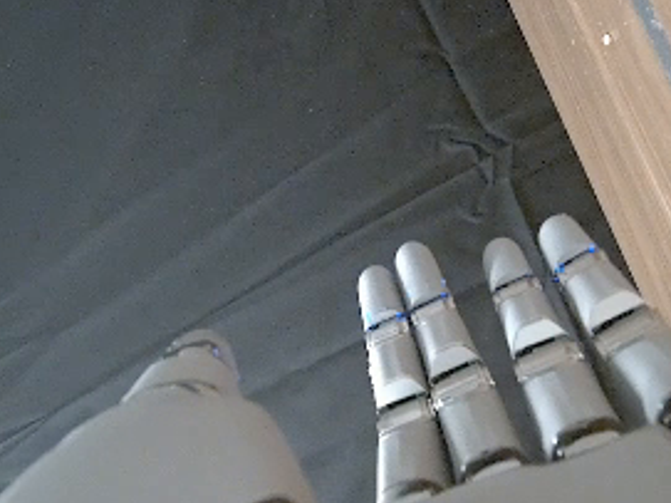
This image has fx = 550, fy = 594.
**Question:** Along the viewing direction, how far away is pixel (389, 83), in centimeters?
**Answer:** approx. 62.8 cm

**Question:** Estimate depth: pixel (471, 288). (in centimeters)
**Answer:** approx. 54.5 cm

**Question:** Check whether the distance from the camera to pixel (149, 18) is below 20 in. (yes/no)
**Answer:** no

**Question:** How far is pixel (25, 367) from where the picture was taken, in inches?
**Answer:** approx. 29.0 in

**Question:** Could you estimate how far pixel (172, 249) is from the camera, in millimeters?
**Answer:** approx. 691 mm

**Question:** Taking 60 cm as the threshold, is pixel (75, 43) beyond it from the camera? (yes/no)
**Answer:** yes

